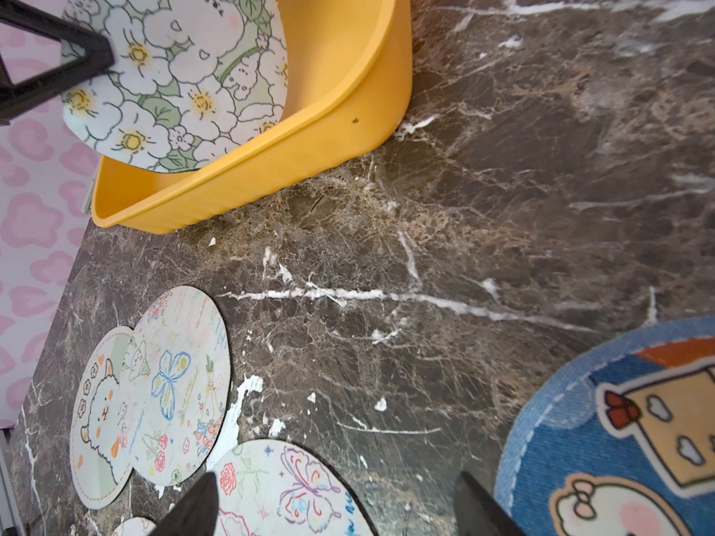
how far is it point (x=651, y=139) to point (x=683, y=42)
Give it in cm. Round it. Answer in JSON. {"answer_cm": 5}
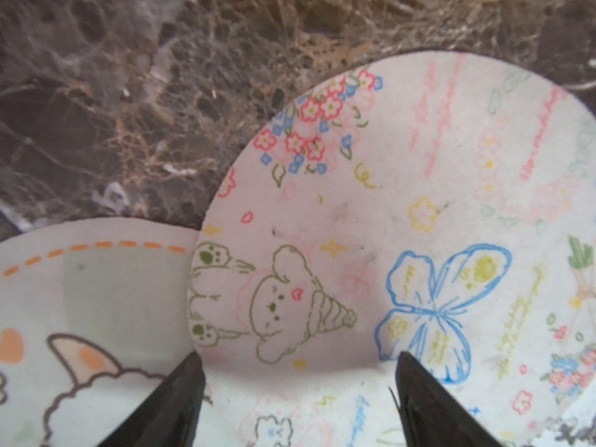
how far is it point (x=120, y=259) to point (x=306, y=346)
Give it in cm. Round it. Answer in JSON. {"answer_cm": 7}
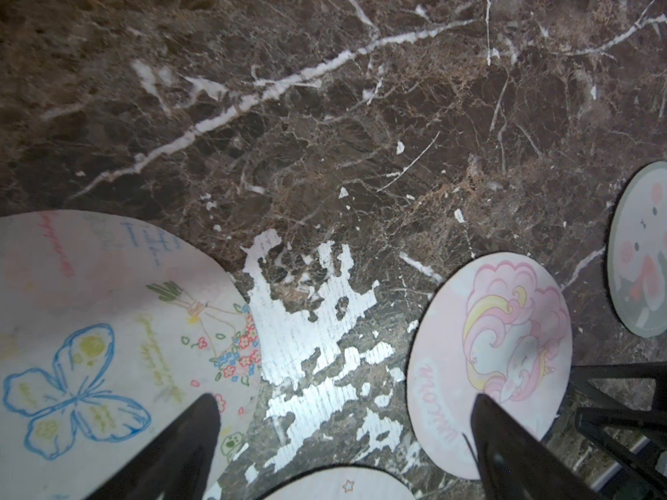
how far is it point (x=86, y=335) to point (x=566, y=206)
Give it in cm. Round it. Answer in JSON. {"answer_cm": 36}
